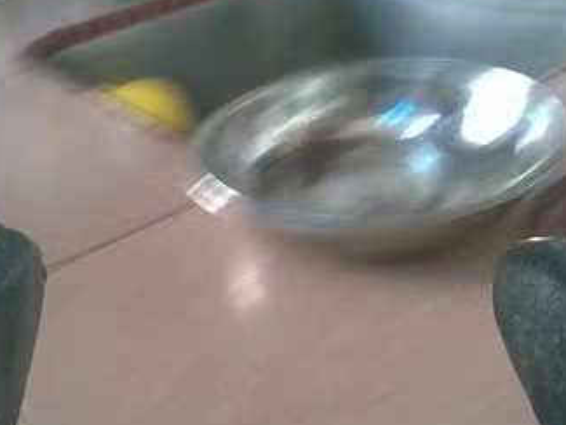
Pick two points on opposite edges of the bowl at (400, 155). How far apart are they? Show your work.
Physical size ≈ 14.1 cm
Edge pixels: (206, 172), (564, 142)
Size in pixels = sqrt((564 - 206)^2 + (172 - 142)^2) = 359 px
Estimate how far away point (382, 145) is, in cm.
31.6
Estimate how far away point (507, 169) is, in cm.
26.1
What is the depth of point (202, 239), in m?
0.287
